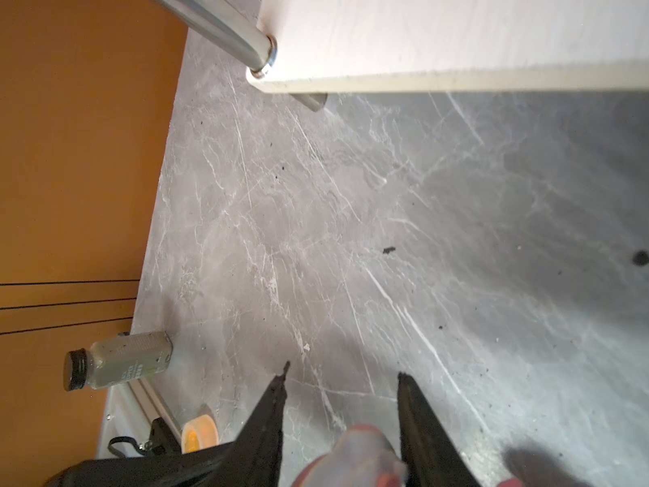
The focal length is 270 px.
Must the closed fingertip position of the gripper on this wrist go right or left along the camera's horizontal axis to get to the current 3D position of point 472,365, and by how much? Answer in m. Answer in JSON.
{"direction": "right", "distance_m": 0.087}

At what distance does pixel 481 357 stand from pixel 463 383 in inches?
0.79

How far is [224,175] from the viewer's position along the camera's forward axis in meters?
0.358

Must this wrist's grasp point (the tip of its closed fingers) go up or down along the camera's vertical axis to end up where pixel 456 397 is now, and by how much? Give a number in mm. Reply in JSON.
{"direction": "down", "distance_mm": 43}

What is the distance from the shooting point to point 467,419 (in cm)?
16.6

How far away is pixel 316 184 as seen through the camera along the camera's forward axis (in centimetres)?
25.7

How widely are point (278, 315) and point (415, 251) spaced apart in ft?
0.503

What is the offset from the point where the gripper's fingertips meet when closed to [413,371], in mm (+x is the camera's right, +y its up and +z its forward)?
(58, -35, 93)

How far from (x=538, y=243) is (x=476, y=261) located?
3.4 centimetres

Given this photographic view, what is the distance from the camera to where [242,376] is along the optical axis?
30.9 cm

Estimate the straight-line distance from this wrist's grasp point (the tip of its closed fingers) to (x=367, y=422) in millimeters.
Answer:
141

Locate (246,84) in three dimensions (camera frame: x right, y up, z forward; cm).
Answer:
(-9.6, 18.5, 34.1)

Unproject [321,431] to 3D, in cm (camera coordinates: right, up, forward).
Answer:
(-0.2, -14.9, 23.6)

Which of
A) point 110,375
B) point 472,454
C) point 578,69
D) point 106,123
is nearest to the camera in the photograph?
point 578,69

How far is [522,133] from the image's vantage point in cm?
15.5

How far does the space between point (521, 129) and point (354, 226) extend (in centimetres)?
12.8

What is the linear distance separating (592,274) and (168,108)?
1.998 feet

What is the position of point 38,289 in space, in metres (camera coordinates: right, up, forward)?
(-0.445, -0.066, 0.457)

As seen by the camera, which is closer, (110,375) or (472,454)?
(472,454)

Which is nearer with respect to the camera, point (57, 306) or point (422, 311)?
point (422, 311)

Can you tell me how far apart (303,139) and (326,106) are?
36mm

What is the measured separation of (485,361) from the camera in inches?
6.35

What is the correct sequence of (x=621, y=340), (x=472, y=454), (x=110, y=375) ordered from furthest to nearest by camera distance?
(x=110, y=375) → (x=472, y=454) → (x=621, y=340)

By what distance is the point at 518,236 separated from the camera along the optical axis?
0.153m

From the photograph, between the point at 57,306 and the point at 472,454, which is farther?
the point at 57,306

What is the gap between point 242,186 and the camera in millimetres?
331

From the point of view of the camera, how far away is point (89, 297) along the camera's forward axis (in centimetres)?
50.5
